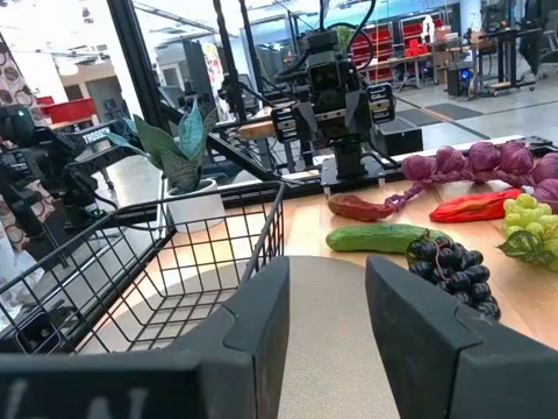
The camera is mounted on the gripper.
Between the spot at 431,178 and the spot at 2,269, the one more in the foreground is the spot at 431,178.
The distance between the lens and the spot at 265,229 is 0.33 m.
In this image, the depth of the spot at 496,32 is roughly 5.06 m.
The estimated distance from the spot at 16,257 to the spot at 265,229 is 3.61 m.
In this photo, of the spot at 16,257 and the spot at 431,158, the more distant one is the spot at 16,257.
